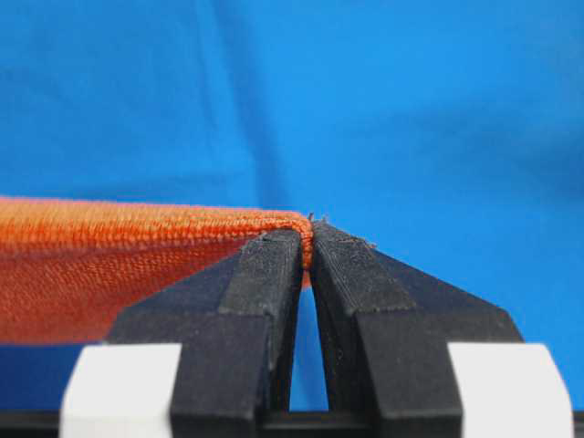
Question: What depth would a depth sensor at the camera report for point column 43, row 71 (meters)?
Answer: 0.350

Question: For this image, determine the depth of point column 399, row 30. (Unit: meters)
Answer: 0.363

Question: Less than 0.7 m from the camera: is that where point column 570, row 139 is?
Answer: yes

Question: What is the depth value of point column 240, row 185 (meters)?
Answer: 0.326

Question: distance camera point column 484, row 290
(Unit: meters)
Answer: 0.306

